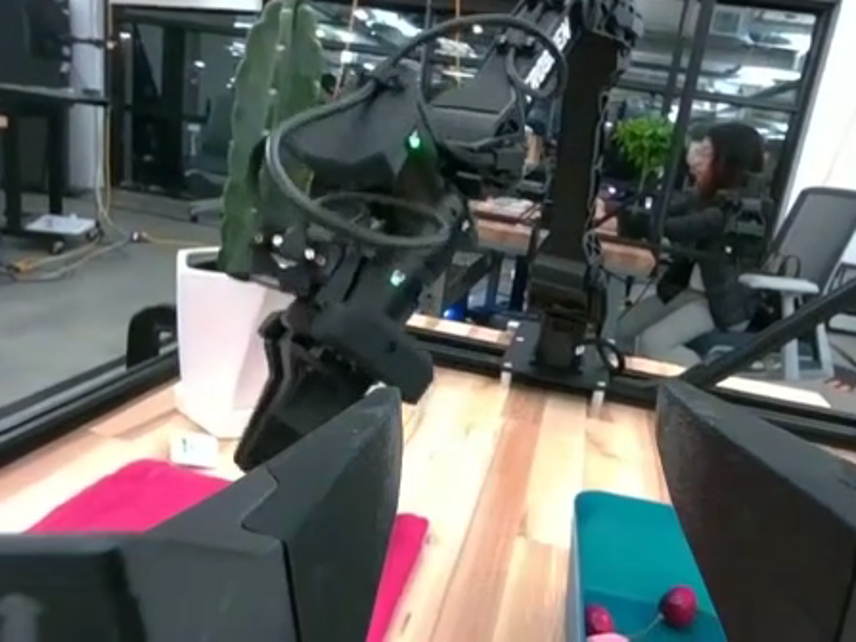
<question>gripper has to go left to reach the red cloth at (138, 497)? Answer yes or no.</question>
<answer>Yes.</answer>
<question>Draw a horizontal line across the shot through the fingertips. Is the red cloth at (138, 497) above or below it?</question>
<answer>Below.</answer>
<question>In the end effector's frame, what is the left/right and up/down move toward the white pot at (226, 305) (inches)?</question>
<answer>left: 8.0; down: 4.5</answer>
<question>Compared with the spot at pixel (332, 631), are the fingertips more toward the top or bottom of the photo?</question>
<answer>Top.</answer>
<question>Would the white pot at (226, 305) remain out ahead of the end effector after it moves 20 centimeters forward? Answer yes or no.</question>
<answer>Yes.</answer>
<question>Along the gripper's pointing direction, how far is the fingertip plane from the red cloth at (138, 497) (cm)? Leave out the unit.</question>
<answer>25.4</answer>
